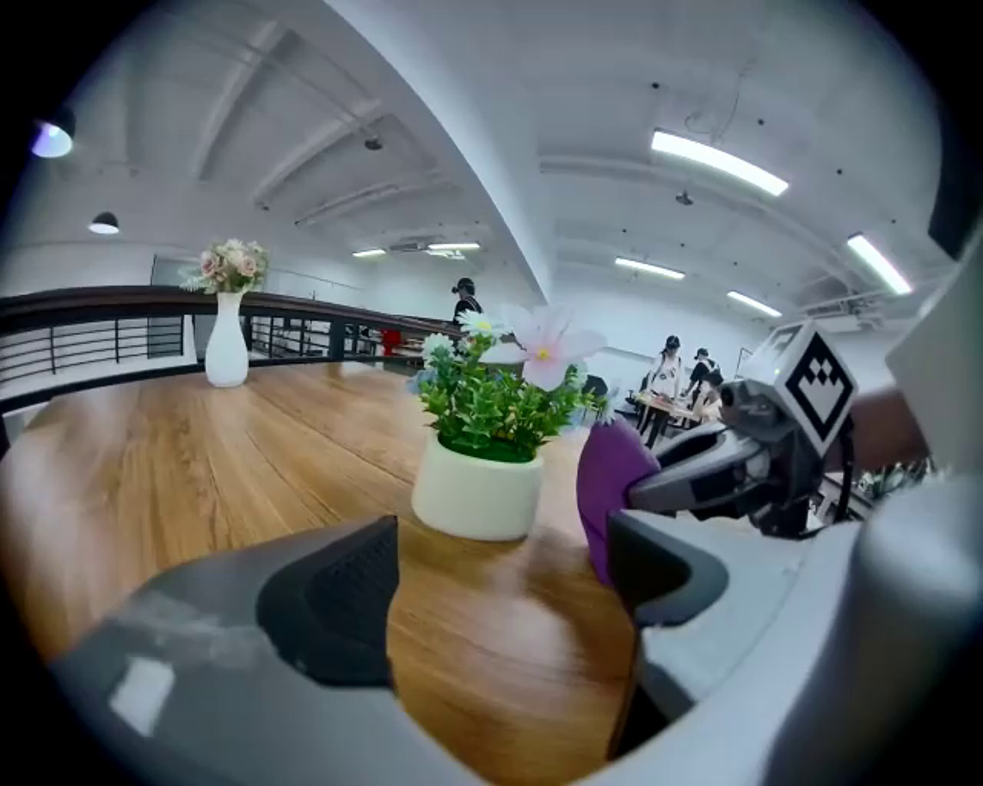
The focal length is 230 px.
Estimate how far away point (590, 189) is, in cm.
241.5
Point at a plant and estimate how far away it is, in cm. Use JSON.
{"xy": [496, 410], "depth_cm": 17.7}
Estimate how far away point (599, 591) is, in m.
0.147
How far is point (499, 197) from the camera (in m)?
1.663
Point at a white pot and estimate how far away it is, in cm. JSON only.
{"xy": [463, 495], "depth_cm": 18.0}
